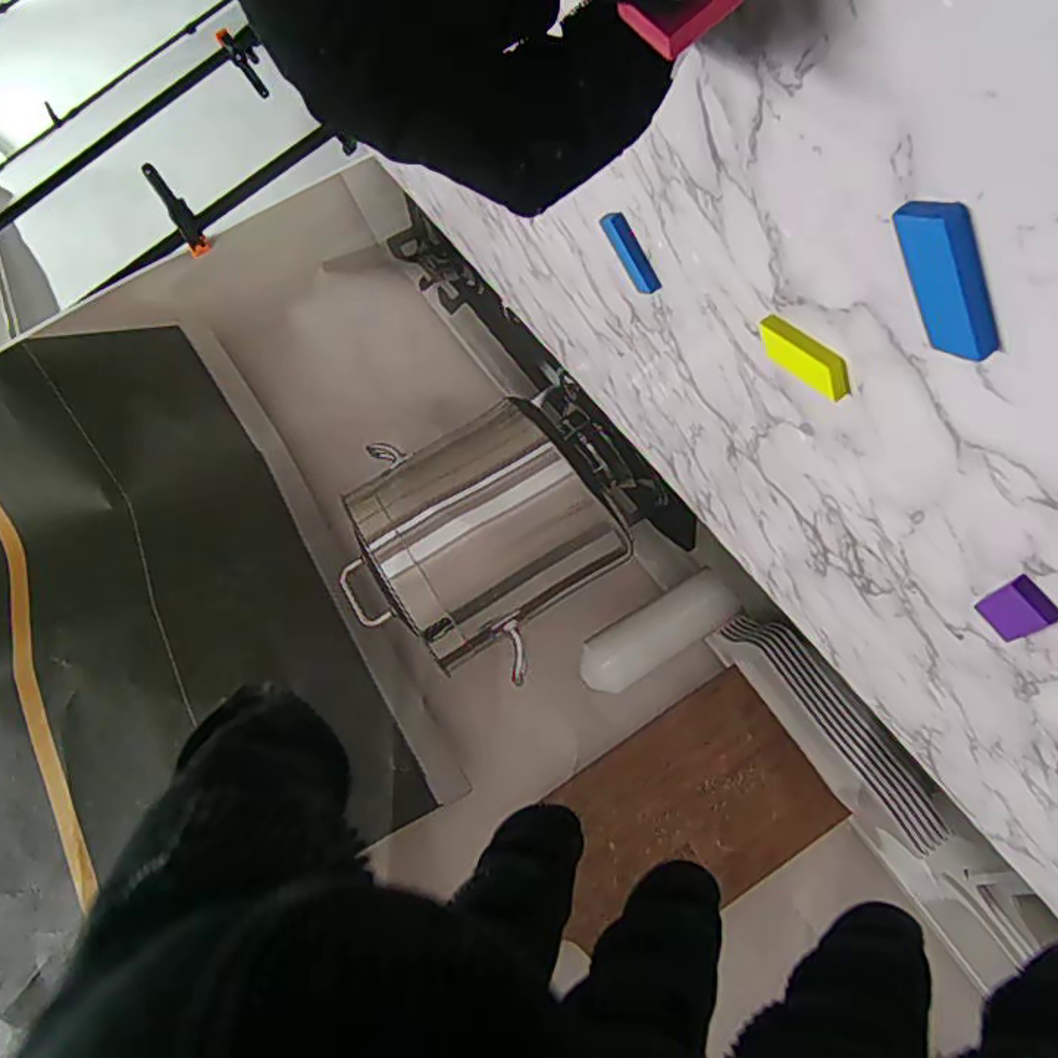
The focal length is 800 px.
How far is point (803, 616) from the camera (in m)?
0.66
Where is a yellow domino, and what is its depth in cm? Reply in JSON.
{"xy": [801, 354], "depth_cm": 31.7}
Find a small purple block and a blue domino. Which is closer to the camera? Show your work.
Small purple block: at (1017, 607), depth ≈ 30.1 cm
Blue domino: at (932, 222), depth ≈ 20.0 cm
Compare the depths: 20.0 < 30.1
Answer: blue domino
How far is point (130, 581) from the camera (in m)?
0.91
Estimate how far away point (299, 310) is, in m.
1.07
